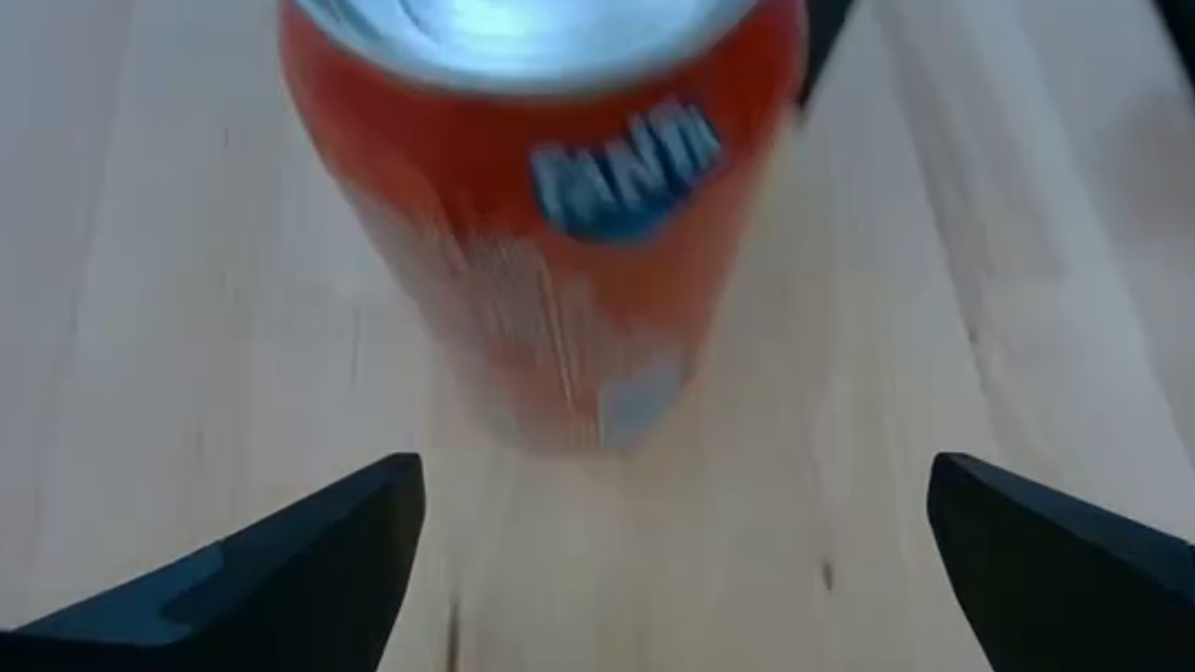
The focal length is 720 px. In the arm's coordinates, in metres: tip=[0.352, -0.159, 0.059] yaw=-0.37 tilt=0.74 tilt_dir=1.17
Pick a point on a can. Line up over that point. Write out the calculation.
Can: at (550, 174)
Going straight down, the gripper lands at: (638, 547)
Error right in the image ≈ -0.016 m
Error up in the image ≈ 0.022 m
Image right, in the arm's axes = (cos(yaw), sin(yaw)) = (cos(-0.37), sin(-0.37)) = (0.932, -0.362)
Image up, in the arm's axes = (-sin(yaw), cos(yaw)) = (0.362, 0.932)
Move = error right × image right + error up × image up = -0.016 × (0.932, -0.362) + 0.022 × (0.362, 0.932) = (-0.007, 0.026) m
New position = tip + move = (0.352, -0.159) + (-0.007, 0.026) = (0.345, -0.133) m
Distance to move = √((-0.007)² + 0.026²) = 0.027 m
Lined up to begin with (within 0.02 m)? 0.027 ≥ 0.02, so no
